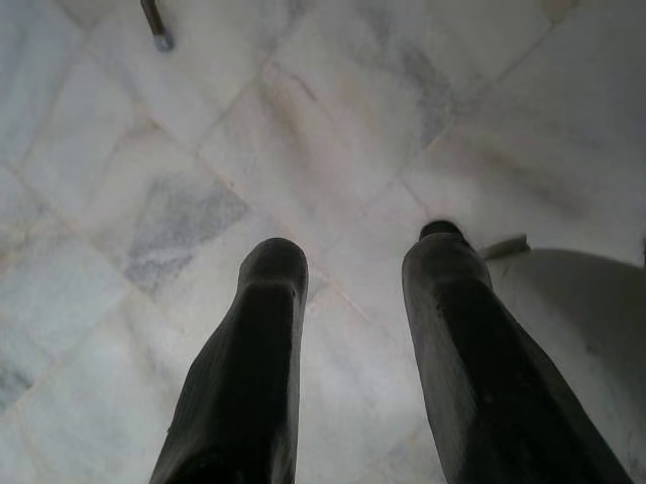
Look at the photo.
The point at (349, 435) is less than 87 cm from camera, true? (yes/no) Yes.
What is the depth value of the point at (294, 179) (cm)? Round it. 61 cm.
What's the depth of the point at (344, 192) in this frame (cm)? Round it. 60 cm.
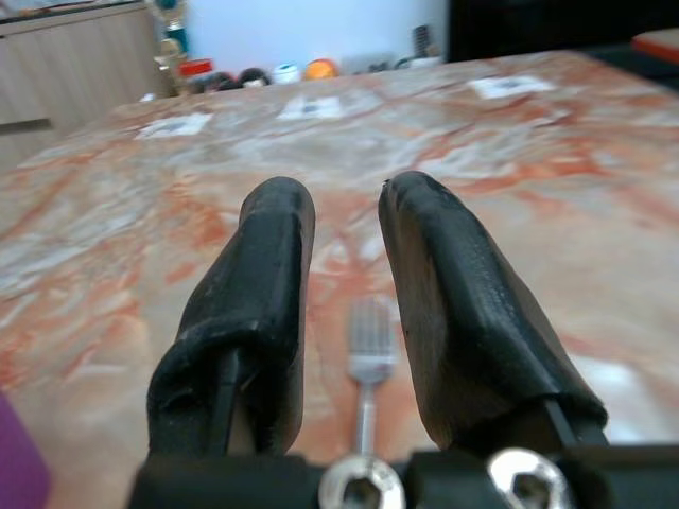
The point at (102, 247) is less than 20 cm from camera, true? (yes/no) No.
What is the depth value of the point at (335, 220) (cm)? Round it. 35 cm.
What's the depth of the point at (89, 281) in this frame (cm)? Round it. 33 cm.
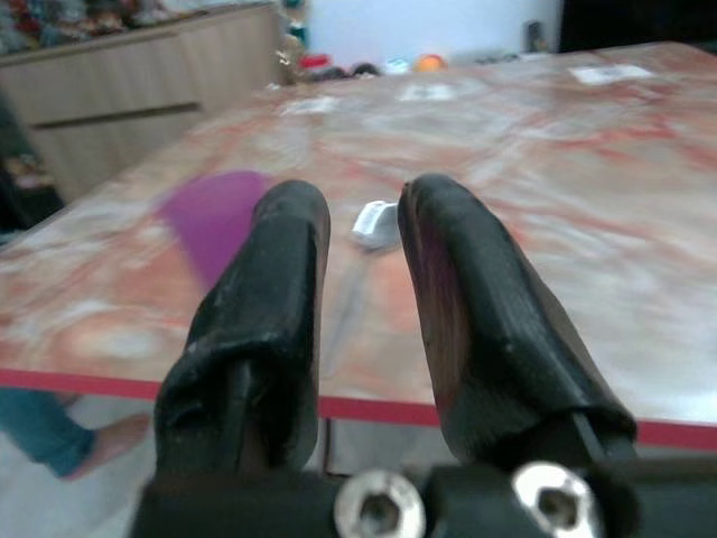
The point at (497, 188) is less than 80 cm from camera, true? (yes/no) Yes.
What is the depth value of the point at (680, 309) (cm)? Round it. 26 cm.
What's the depth of the point at (213, 83) in this frame (cm)? Round it. 109 cm.
